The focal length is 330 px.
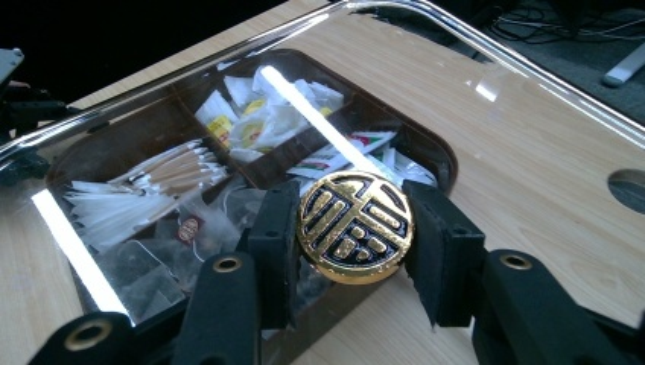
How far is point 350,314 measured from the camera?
0.772 feet

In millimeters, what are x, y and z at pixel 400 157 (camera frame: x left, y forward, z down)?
(-65, 274, -21)

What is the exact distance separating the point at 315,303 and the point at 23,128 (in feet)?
1.182

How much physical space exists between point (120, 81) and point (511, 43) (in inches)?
66.68

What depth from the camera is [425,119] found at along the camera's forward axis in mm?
352

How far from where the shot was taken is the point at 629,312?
0.217 metres

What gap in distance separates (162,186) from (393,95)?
0.264 metres

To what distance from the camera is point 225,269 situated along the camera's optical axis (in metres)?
0.067

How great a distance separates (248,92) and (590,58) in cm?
171.4

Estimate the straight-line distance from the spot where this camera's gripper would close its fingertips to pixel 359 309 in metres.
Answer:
0.151

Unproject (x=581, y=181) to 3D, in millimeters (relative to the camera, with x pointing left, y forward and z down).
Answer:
(-225, 284, 0)

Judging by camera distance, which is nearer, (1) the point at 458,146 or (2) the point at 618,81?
(1) the point at 458,146

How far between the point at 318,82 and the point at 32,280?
310 millimetres

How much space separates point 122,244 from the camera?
0.227 metres

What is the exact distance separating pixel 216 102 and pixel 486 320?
317mm

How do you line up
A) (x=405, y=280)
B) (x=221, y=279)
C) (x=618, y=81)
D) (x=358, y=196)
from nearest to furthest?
(x=221, y=279)
(x=358, y=196)
(x=405, y=280)
(x=618, y=81)

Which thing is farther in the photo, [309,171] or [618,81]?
[618,81]

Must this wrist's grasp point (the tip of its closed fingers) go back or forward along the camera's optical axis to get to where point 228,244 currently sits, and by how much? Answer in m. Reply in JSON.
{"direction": "forward", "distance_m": 0.105}

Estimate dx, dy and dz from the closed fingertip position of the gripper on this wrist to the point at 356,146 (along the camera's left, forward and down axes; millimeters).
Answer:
(-19, 155, -35)

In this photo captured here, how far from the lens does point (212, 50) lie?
0.493 meters

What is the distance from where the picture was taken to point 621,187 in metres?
0.278

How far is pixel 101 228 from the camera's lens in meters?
0.239

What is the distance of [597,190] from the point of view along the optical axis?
0.277 m

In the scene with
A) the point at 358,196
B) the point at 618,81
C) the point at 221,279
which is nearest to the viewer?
the point at 221,279

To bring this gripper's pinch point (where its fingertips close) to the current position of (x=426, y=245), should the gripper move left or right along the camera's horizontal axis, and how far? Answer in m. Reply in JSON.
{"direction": "right", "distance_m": 0.017}

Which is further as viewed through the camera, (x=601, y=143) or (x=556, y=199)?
(x=601, y=143)

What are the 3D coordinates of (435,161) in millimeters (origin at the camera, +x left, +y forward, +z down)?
(-86, 250, -15)
